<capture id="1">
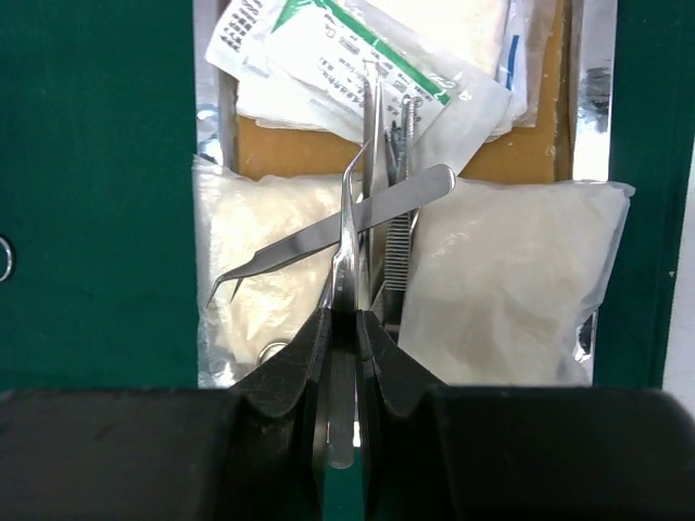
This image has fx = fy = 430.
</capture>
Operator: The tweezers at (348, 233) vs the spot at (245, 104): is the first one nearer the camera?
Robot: yes
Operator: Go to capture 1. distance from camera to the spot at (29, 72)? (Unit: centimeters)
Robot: approx. 25.3 centimetres
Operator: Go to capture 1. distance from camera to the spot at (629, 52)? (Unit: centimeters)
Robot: approx. 18.0 centimetres
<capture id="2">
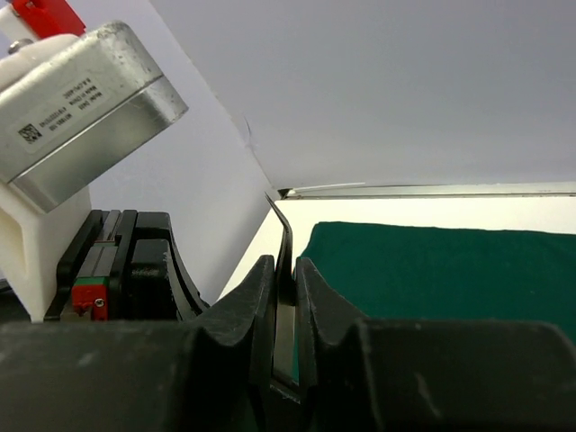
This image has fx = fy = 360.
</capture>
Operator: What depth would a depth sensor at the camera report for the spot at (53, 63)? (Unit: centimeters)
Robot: approx. 7.5 centimetres
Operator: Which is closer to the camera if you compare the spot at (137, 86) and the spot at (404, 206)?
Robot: the spot at (137, 86)
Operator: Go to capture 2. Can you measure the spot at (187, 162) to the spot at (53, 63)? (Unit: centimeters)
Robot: approx. 56.8 centimetres
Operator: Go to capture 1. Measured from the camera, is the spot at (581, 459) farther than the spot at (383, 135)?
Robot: no
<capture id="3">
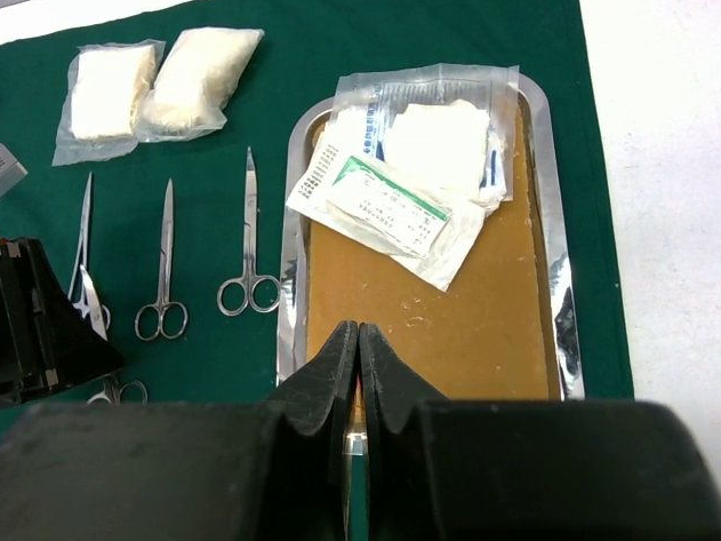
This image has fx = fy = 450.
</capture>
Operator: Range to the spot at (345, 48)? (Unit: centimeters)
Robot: approx. 36.9 centimetres
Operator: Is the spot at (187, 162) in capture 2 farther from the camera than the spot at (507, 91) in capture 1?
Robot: yes
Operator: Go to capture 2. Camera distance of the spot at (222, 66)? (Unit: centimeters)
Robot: approx. 60.3 centimetres
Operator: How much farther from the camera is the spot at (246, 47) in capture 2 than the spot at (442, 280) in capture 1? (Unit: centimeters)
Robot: 37.1 centimetres
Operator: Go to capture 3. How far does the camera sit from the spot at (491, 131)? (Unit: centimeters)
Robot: approx. 29.7 centimetres
